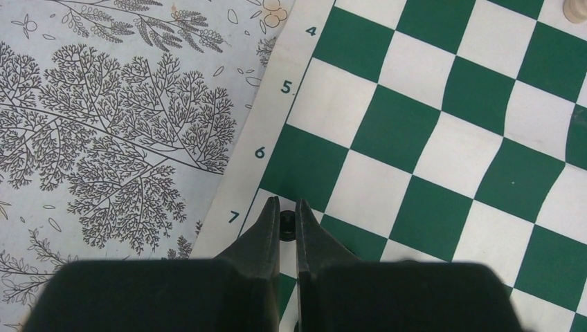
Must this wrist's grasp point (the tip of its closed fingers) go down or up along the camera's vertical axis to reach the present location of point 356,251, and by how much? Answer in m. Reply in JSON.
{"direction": "down", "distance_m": 0.025}

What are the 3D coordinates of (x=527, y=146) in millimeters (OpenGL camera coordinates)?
(129, 13, -163)

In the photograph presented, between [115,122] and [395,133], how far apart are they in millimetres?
150

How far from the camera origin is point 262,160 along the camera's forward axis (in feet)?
0.517

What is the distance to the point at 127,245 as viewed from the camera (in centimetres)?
15.4

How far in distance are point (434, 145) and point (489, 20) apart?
8.0 cm

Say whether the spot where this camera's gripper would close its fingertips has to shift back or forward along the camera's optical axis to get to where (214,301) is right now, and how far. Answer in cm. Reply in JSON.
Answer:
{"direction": "back", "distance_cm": 11.7}

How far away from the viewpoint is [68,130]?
0.155m

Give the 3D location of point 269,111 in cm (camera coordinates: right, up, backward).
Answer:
(-1.3, 3.1, -15.9)

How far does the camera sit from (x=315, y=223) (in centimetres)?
10.9

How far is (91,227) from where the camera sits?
0.503 feet

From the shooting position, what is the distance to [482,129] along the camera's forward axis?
0.163 meters

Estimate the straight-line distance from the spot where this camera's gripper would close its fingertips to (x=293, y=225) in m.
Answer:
0.010

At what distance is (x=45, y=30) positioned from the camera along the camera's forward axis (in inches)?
6.20

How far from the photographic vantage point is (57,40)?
0.158 meters

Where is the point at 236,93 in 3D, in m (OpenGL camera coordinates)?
(-0.032, 0.041, -0.160)

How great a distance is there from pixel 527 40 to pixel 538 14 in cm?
1.7

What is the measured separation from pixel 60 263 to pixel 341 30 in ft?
0.632

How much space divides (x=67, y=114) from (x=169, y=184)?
6.6 centimetres

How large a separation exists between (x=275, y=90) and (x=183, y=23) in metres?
0.064

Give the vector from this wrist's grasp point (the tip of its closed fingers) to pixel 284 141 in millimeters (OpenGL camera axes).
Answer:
(-4, 33, -9)

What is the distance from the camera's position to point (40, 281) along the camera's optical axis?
0.494ft
